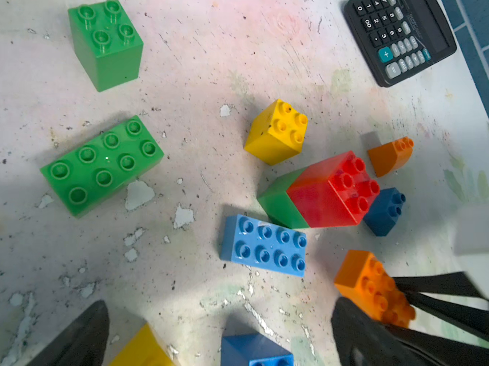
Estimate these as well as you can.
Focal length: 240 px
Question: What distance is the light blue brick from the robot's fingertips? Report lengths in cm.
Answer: The Euclidean distance from the gripper fingertips to the light blue brick is 9.0 cm.

